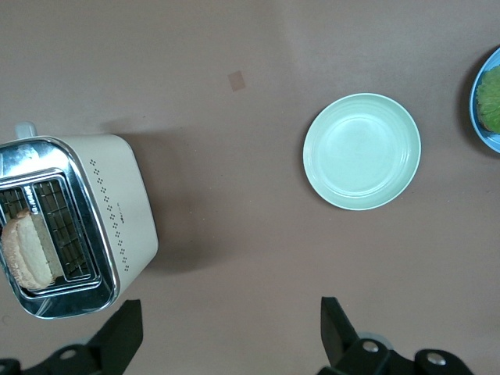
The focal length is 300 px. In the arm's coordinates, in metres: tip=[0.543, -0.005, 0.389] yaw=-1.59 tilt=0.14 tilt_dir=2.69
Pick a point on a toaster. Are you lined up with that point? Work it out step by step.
Toaster: at (80, 181)
Spot straight below the gripper: (259, 179)
Gap right in the image: about -0.220 m
Gap up in the image: about 0.031 m
Image right, in the arm's axes = (cos(yaw), sin(yaw)) = (cos(-1.59), sin(-1.59)) = (-0.019, -1.000)
Image up, in the arm's axes = (-sin(yaw), cos(yaw)) = (1.000, -0.019)
Move = gap right * image right + gap up * image up = -0.220 * (-0.019, -1.000) + 0.031 * (1.000, -0.019) = (0.035, 0.219) m
New position = tip + move = (0.543, -0.005) + (0.035, 0.219) = (0.578, 0.214) m
Distance to move = sqrt(0.035^2 + 0.219^2) = 0.222 m
Lined up (within 0.02 m)? 0.222 >= 0.02, so no
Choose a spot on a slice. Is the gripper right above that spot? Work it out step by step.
Slice: at (30, 254)
Spot straight below the gripper: (259, 179)
Gap right in the image: about -0.280 m
Gap up in the image: about -0.055 m
Image right, in the arm's axes = (cos(yaw), sin(yaw)) = (cos(-1.59), sin(-1.59)) = (-0.019, -1.000)
Image up, in the arm's axes = (-sin(yaw), cos(yaw)) = (1.000, -0.019)
Move = gap right * image right + gap up * image up = -0.280 * (-0.019, -1.000) + (-0.055) * (1.000, -0.019) = (-0.050, 0.281) m
New position = tip + move = (0.543, -0.005) + (-0.050, 0.281) = (0.493, 0.276) m
Distance to move = sqrt((-0.050)^2 + 0.281^2) = 0.285 m
Lined up (within 0.02 m)? 0.285 >= 0.02, so no
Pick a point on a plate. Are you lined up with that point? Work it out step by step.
Plate: at (362, 144)
Spot straight below the gripper: (259, 179)
Gap right in the image: about 0.181 m
Gap up in the image: about 0.059 m
Image right, in the arm's axes = (cos(yaw), sin(yaw)) = (cos(-1.59), sin(-1.59)) = (-0.019, -1.000)
Image up, in the arm's axes = (-sin(yaw), cos(yaw)) = (1.000, -0.019)
Move = gap right * image right + gap up * image up = 0.181 * (-0.019, -1.000) + 0.059 * (1.000, -0.019) = (0.056, -0.182) m
New position = tip + move = (0.543, -0.005) + (0.056, -0.182) = (0.599, -0.187) m
Distance to move = sqrt(0.056^2 + (-0.182)^2) = 0.190 m
Lined up (within 0.02 m)? 0.190 >= 0.02, so no
